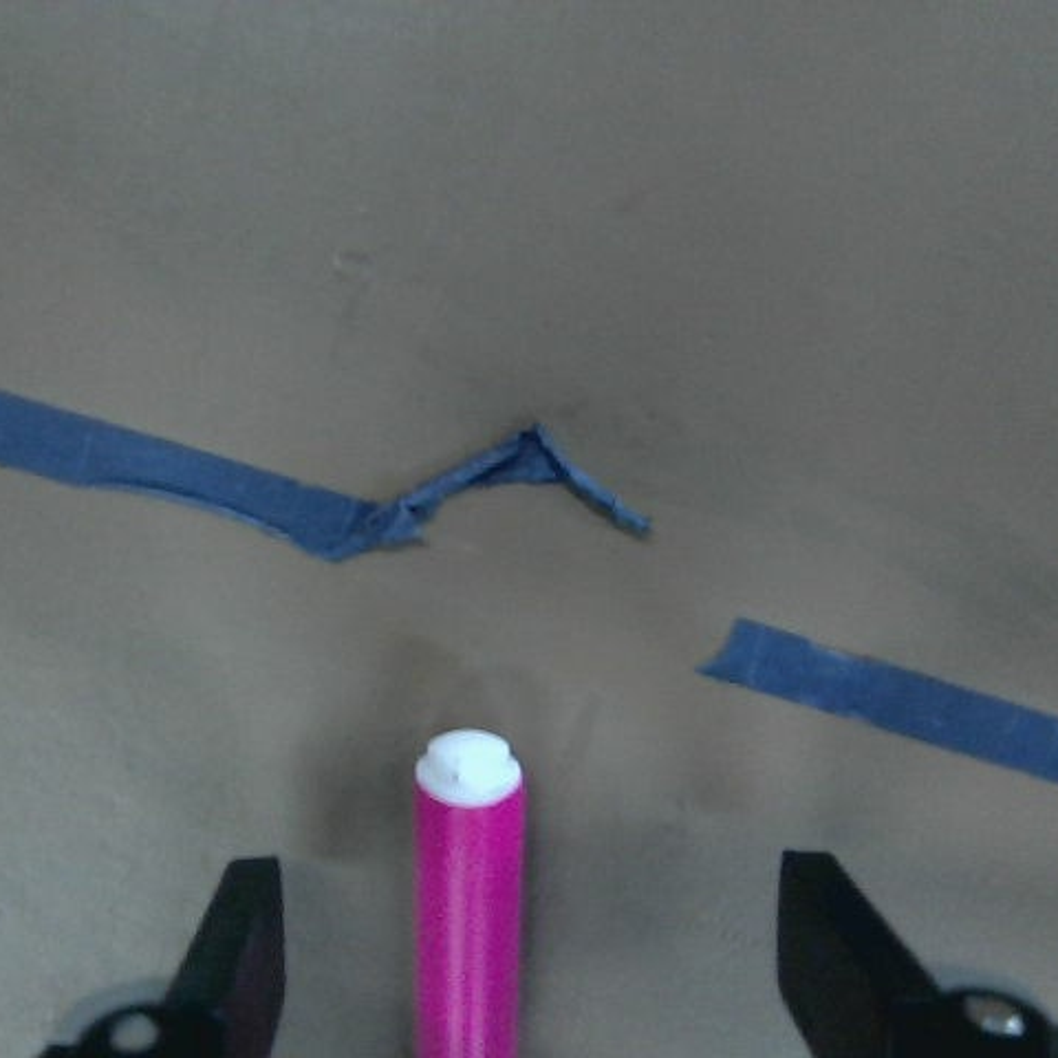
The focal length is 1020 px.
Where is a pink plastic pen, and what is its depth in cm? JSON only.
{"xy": [470, 799], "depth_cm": 14.0}
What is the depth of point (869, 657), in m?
0.15
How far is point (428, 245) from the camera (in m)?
0.14
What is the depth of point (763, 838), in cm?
15.9
